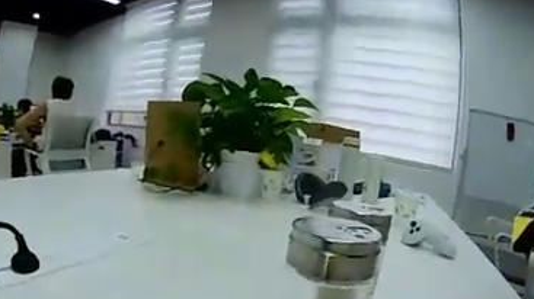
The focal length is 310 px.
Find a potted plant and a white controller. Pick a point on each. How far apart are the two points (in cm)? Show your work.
Potted plant: at (256, 116), depth ≈ 80.1 cm
White controller: at (425, 234), depth ≈ 54.6 cm
Difference across the image ≈ 44.5 cm
Depth difference = 80.1 − 54.6 = 25.5 cm
Straight-line distance = √(difference across the image² + depth difference²) = √(44.5² + 25.5²) = 51.3 cm
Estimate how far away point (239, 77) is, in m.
2.683
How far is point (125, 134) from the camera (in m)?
3.361
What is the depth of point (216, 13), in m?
2.740
